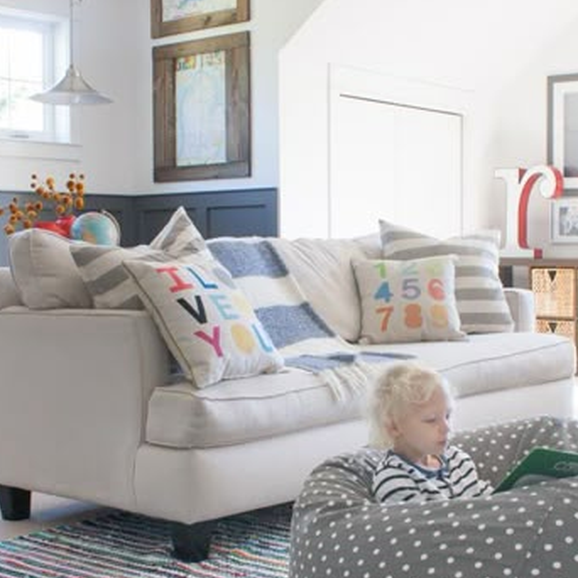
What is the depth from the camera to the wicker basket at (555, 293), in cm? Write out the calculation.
Edges: (552, 268), (552, 318)
Physical span across the line of sight ≈ 30.9 cm
Span in the image = 318 − 268 = 50 px
Focal length ≈ 1160 px
Depth = focal length × physical span ÷ span in the image = 1160 × 30.9 ÷ 50 = 716.9 cm
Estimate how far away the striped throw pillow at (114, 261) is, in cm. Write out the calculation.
Edges: (84, 284), (206, 244)
Physical span across the line of sight ≈ 35.3 cm
Span in the image = √((206 − 84)² + (284 − 244)²) = 128 px
Depth = focal length × physical span ÷ span in the image = 1160 × 35.3 ÷ 128 = 319.9 cm
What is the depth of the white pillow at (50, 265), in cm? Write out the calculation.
Edges: (10, 237), (91, 306)
Physical span across the line of sight ≈ 30.4 cm
Span in the image = √((91 − 10)² + (306 − 237)²) = 106 px
Depth = focal length × physical span ÷ span in the image = 1160 × 30.4 ÷ 106 = 332.7 cm
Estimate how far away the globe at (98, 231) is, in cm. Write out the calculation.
Edges: (70, 229), (120, 229)
Physical span across the line of sight ≈ 18.3 cm
Span in the image = 120 − 70 = 50 px
Depth = focal length × physical span ÷ span in the image = 1160 × 18.3 ÷ 50 = 424.6 cm
